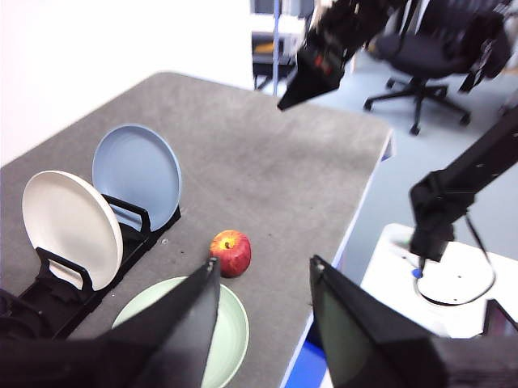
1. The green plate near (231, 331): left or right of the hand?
Easy: left.
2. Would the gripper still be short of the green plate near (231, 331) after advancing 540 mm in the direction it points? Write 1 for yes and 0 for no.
0
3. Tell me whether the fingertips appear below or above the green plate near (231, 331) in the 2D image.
The fingertips appear above the green plate near (231, 331) in the 2D image.
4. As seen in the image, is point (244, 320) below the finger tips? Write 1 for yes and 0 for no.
1.
